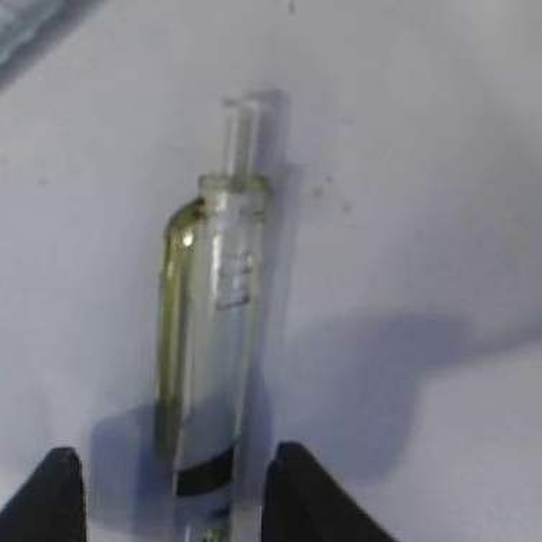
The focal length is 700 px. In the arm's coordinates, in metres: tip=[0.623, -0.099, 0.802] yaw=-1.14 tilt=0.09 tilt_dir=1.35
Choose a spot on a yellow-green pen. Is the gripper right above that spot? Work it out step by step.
Yellow-green pen: pixel (209, 432)
Going straight down, the gripper lands at: (168, 465)
Gap right in the picture ≈ 0.007 m
Gap up in the picture ≈ 0.010 m
Picture right, in the arm's axes = (cos(yaw), sin(yaw)) = (cos(-1.14), sin(-1.14)) = (0.418, -0.909)
Picture up, in the arm's axes = (-sin(yaw), cos(yaw)) = (0.909, 0.418)
Move = gap right * picture right + gap up * picture up = 0.007 * (0.418, -0.909) + 0.010 * (0.909, 0.418) = (0.012, -0.002) m
Target = tip + move = (0.623, -0.099) + (0.012, -0.002) = (0.635, -0.101) m
Length of the move = sqrt(0.012^2 + (-0.002)^2) = 0.012 m
Lined up (within 0.02 m)? 0.012 < 0.02, so yes
